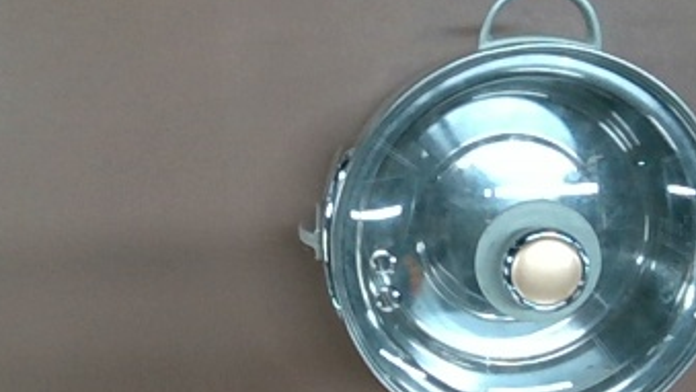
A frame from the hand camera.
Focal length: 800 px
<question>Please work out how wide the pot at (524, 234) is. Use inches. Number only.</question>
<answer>9.5</answer>
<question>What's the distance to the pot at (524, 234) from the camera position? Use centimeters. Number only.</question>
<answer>43.2</answer>
